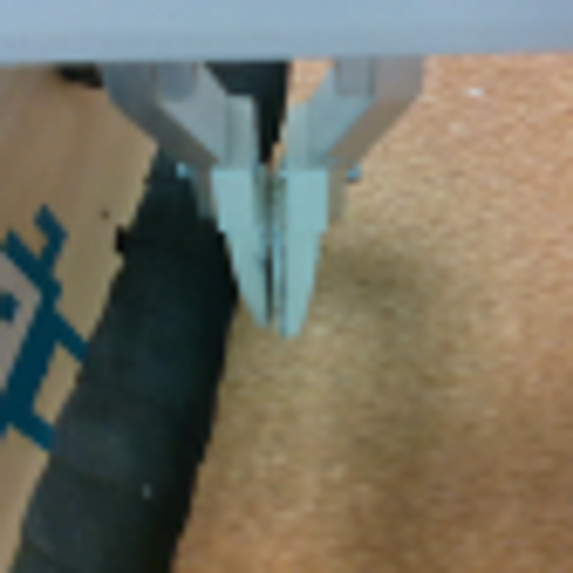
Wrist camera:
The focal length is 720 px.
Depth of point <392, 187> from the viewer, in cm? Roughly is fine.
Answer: 37 cm.
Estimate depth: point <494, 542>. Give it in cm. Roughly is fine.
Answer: 27 cm.
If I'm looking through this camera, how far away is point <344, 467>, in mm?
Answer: 300 mm.
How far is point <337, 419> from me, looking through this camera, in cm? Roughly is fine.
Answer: 31 cm.
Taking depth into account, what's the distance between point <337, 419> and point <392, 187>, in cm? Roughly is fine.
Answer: 13 cm.
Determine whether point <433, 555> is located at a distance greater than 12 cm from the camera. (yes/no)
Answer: Yes.
